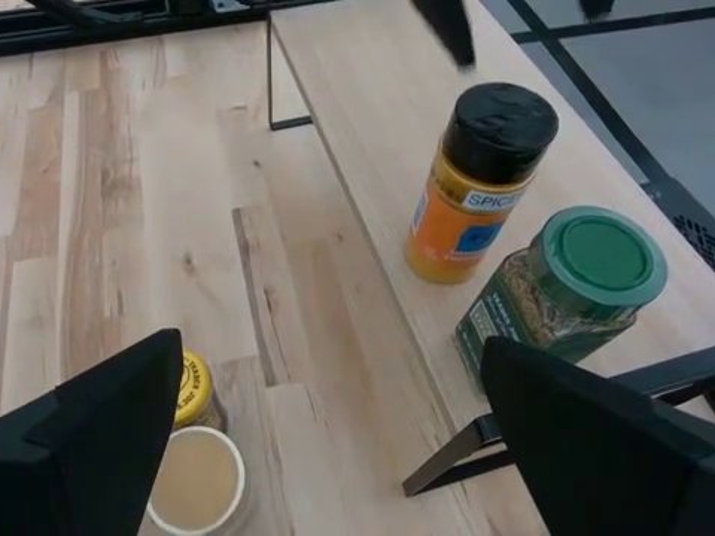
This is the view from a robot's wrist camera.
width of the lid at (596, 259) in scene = 4.3 cm
